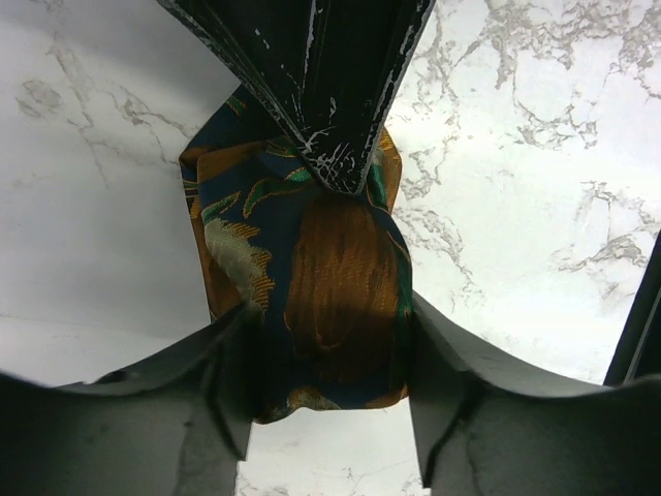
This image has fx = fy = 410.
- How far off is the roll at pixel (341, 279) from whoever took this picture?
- 4.5 inches
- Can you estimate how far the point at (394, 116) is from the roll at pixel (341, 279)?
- 3.3 inches
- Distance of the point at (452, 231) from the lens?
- 7.2 inches
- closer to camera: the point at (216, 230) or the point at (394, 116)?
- the point at (216, 230)
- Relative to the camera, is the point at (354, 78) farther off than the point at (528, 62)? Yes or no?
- no
